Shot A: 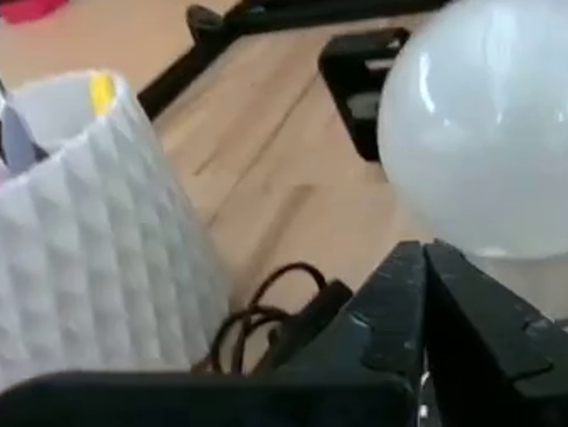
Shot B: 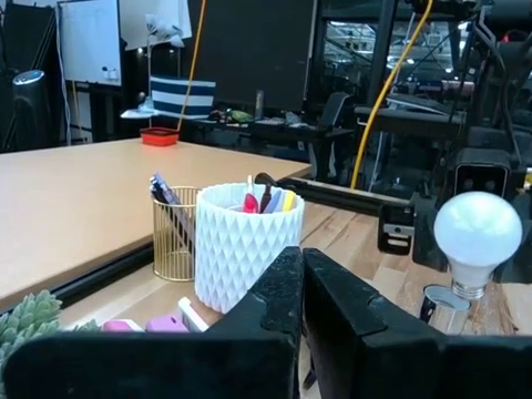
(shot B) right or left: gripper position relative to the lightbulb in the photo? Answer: left
